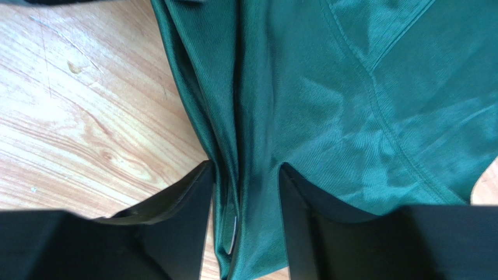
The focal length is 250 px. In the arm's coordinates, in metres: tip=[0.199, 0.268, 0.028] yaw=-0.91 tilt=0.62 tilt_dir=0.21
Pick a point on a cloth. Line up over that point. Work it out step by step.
Cloth: at (341, 88)
Where the gripper would land: (244, 167)
Error right in the picture ≈ 0.070 m
Error up in the picture ≈ 0.042 m
Picture right, in the arm's axes = (cos(yaw), sin(yaw)) = (cos(-0.91), sin(-0.91)) = (0.614, -0.790)
Picture up, in the arm's axes = (-sin(yaw), cos(yaw)) = (0.790, 0.614)
Move = error right × picture right + error up × picture up = 0.070 × (0.614, -0.790) + 0.042 × (0.790, 0.614) = (0.076, -0.030) m
Goal = tip + move = (0.199, 0.268) + (0.076, -0.030) = (0.275, 0.238) m
Distance to move = √(0.076² + (-0.030)²) = 0.082 m
Lined up already (within 0.02 m)? 0.082 ≥ 0.02, so no
